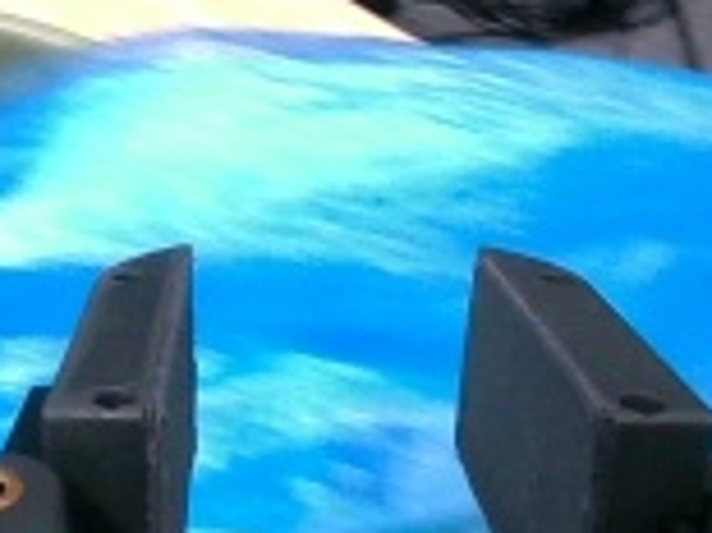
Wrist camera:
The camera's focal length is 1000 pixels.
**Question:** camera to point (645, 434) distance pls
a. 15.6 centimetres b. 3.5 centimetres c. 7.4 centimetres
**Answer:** c

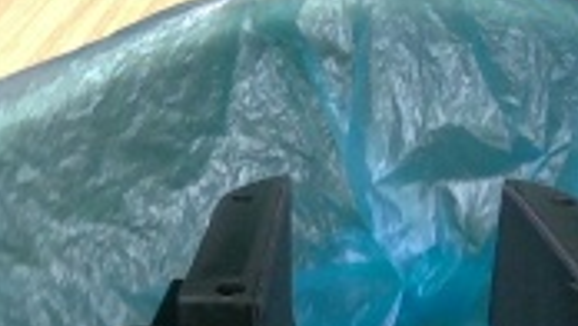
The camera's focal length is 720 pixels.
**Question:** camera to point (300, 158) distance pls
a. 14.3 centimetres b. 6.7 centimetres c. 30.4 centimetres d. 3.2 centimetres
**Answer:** a

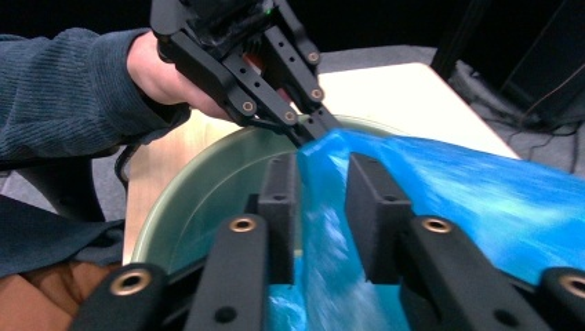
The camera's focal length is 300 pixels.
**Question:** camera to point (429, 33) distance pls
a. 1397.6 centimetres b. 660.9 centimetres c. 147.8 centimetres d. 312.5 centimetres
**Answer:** c

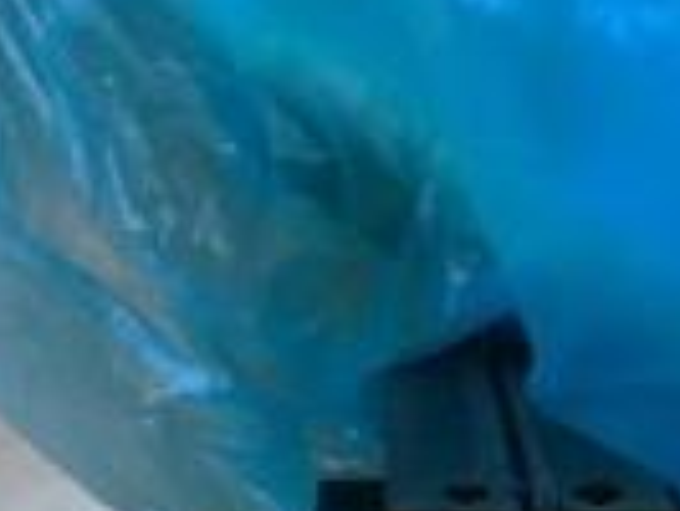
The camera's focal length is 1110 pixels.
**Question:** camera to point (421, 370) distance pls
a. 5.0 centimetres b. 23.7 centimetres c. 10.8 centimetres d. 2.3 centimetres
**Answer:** c

